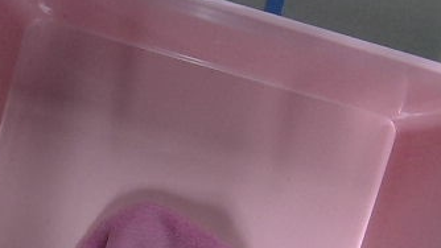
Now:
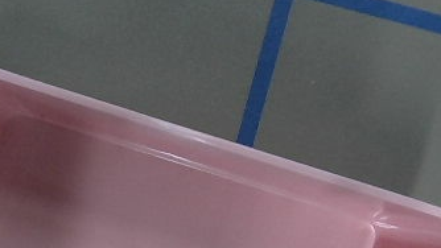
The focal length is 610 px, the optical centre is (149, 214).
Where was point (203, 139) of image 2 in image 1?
[234, 8]
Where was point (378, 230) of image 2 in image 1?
[398, 124]
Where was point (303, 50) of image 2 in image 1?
out of view
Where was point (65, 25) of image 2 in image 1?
out of view
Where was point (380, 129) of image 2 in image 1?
[399, 25]
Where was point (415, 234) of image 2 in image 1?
[437, 118]
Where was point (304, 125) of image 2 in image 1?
[323, 23]
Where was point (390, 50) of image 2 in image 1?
out of view
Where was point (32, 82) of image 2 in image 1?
out of view
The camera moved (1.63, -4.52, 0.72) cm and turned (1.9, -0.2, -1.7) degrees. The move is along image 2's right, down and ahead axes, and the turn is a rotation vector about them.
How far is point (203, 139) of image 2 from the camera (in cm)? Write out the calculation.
Same point in image 1: (234, 8)
Lens distortion: small
Without the rotation = (234, 8) rotated by (-1.9, 0.2, 1.7) degrees = (241, 33)
Parallax in y = 33 − 139 = -106 px
Pixels from centre = 33 − 214 = -181 px
Depth = (focal length × move down − pixels from centre × move ahead) ÷ parallax = (610 × (-4.52) − (-181) × 0.72) ÷ (-106) = (-2757.2 − (-130.32)) ÷ (-106) = -2626.88 ÷ (-106) = 24.8 cm
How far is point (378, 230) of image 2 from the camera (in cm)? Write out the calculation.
Same point in image 1: (398, 124)
Lens distortion: small
Without the rotation = (398, 124) rotated by (-1.9, 0.2, 1.7) degrees = (402, 152)
Parallax in y = 152 − 230 = -78 px
Pixels from centre = 152 − 214 = -62 px
Depth = (focal length × move down − pixels from centre × move ahead) ÷ parallax = (610 × (-4.52) − (-62) × 0.72) ÷ (-78) = (-2757.2 − (-44.64)) ÷ (-78) = -2712.56 ÷ (-78) = 34.8 cm
